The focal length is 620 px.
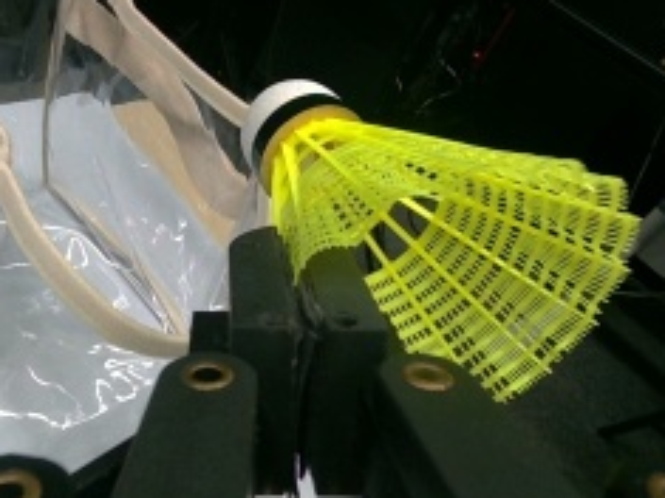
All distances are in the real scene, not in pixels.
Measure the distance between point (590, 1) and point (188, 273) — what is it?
1407 mm

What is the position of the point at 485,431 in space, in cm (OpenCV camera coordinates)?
(1.5, 1.8, 6.4)

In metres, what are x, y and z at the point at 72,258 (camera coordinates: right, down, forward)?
(-0.184, 0.007, 0.414)

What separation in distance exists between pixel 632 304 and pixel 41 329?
171.8 cm

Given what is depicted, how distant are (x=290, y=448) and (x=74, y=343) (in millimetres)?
335

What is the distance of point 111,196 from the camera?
472 mm

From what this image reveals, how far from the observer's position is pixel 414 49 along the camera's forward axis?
5.490 ft

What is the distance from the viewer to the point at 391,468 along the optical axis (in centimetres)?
7.3

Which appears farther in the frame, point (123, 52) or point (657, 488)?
point (123, 52)

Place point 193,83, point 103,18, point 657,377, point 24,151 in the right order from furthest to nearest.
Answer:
point 657,377 → point 24,151 → point 103,18 → point 193,83

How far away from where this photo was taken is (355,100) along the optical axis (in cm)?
168.6

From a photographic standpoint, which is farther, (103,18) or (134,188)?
(134,188)

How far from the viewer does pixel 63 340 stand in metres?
0.371

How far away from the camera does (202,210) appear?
19.76 inches

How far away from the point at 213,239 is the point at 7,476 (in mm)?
438

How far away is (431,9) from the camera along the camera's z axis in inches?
63.26

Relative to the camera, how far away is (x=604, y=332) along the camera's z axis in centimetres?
167.7

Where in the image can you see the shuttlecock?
(423,244)
